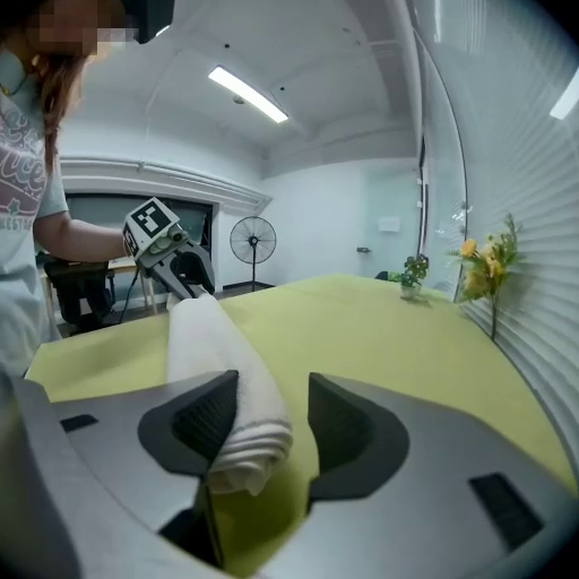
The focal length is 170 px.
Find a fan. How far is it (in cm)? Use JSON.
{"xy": [251, 235], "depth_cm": 284.4}
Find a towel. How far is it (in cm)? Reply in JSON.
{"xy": [257, 439], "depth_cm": 7.3}
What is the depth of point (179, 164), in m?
1.98
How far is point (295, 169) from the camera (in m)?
2.96
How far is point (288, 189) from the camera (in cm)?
313.2
